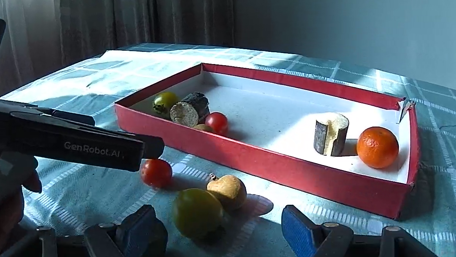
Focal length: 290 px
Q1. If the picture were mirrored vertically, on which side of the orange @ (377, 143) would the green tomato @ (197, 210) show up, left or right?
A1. Left

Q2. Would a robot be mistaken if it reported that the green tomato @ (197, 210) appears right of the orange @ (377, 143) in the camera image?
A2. Yes

